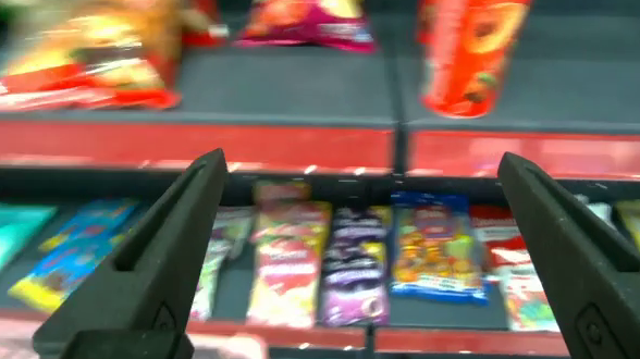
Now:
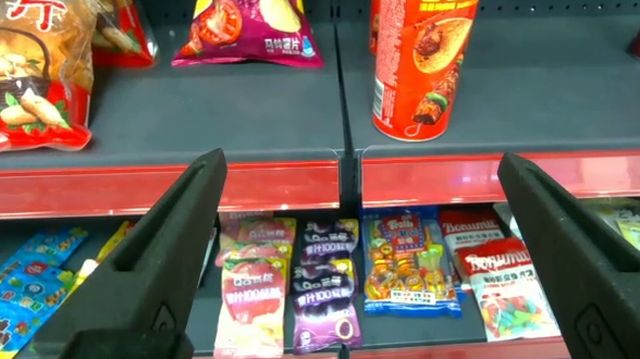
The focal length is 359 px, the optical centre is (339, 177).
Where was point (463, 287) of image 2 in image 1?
[489, 277]
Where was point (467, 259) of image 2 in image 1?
[494, 251]
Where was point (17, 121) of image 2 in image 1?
[118, 81]
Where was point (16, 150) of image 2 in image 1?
[118, 106]
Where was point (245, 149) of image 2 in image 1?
[309, 116]
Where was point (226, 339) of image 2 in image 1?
[260, 308]
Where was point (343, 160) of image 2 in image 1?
[392, 132]
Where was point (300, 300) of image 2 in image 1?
[332, 278]
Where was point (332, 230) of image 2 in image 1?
[364, 215]
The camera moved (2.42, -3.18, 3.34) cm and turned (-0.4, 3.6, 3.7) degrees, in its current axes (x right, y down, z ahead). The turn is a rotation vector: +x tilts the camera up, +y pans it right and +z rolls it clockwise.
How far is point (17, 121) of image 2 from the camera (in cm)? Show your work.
In image 1: (118, 81)
Lens distortion: small
Corrected for the turn = (118, 81) rotated by (0.4, -3.6, -3.7) degrees = (79, 90)
Disparity in x = 79 - 17 = 62 px
Pixels from centre = 79 - 339 = -260 px
Depth = (focal length * move right - pixels from centre * move ahead) / disparity = (359 * 2.42 - (-260) * 3.34) / 62 = (868.78 - (-868.4)) / 62 = 1737.18 / 62 = 28.0 cm
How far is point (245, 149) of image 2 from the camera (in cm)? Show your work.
In image 1: (309, 116)
Lens distortion: small
Corrected for the turn = (309, 116) rotated by (0.4, -3.6, -3.7) degrees = (282, 116)
Disparity in x = 282 - 245 = 37 px
Pixels from centre = 282 - 339 = -57 px
Depth = (focal length * move right - pixels from centre * move ahead) / disparity = (359 * 2.42 - (-57) * 3.34) / 37 = (868.78 - (-190.38)) / 37 = 1059.16 / 37 = 28.6 cm
